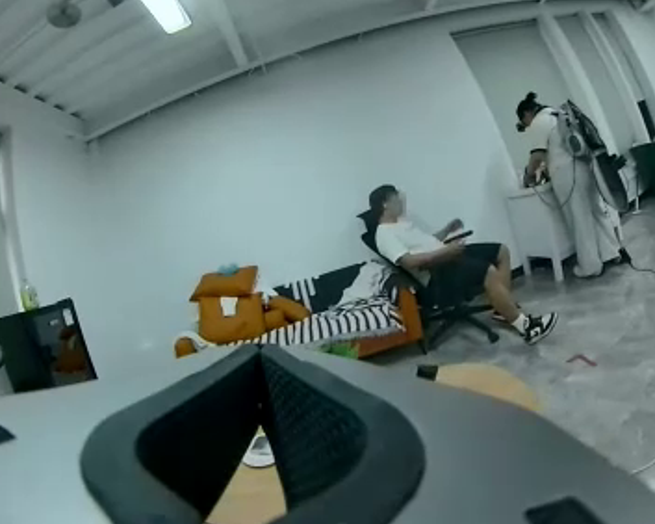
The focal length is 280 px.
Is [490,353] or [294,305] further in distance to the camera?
[294,305]

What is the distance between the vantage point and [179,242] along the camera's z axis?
2.376 metres

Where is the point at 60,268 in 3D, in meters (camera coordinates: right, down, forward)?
(-2.106, 0.158, 1.642)

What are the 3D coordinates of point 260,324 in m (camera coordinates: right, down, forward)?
(-0.494, 0.486, 2.127)

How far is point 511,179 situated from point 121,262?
389.5 centimetres

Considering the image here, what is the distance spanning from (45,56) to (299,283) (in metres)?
2.801

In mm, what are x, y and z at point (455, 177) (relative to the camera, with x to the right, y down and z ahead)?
(1184, -717, 2469)

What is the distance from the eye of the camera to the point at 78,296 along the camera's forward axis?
5.935ft

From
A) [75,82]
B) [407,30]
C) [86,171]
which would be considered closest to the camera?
[75,82]

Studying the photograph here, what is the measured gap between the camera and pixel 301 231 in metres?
2.444

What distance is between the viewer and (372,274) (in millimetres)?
2249

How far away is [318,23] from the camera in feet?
6.781

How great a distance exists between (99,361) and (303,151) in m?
2.601

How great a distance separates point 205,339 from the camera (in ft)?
6.511

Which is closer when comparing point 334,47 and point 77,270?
point 77,270

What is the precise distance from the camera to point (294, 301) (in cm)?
236.7

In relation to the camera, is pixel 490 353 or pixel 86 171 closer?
pixel 490 353

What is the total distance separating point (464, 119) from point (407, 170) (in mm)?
791

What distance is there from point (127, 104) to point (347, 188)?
2.366m

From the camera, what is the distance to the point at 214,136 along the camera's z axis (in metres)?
2.290

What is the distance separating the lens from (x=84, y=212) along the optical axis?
199.1 cm

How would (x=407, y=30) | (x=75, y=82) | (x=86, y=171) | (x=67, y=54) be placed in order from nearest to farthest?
(x=67, y=54) → (x=75, y=82) → (x=86, y=171) → (x=407, y=30)

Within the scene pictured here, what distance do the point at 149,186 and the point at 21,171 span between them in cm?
118.8
